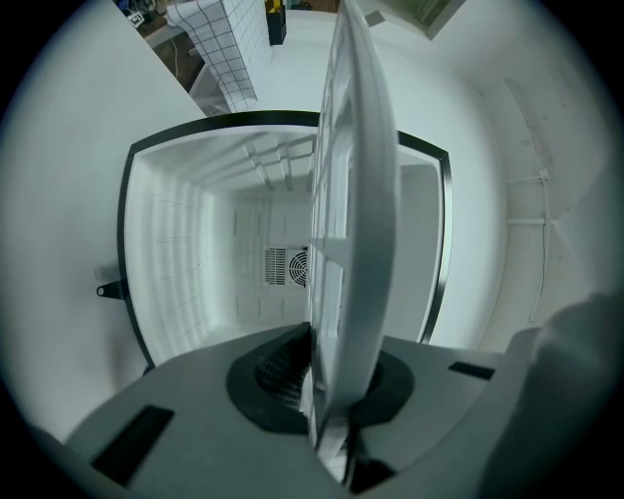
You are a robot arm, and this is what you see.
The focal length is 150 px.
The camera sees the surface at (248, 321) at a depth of 35 centimetres.
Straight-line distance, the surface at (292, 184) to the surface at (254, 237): 15 centimetres.
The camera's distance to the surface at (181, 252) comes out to 23 centimetres.
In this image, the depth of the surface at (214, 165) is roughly 18 centimetres.
